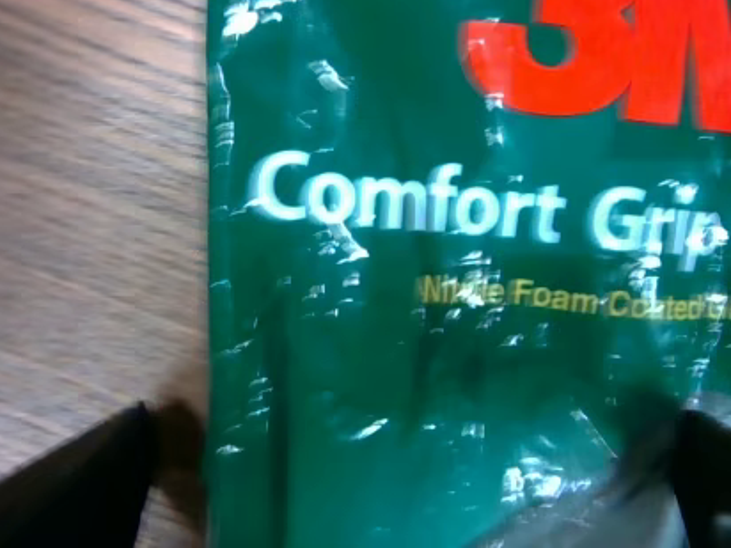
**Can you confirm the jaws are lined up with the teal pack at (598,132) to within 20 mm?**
nope

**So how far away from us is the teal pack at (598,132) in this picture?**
92 mm

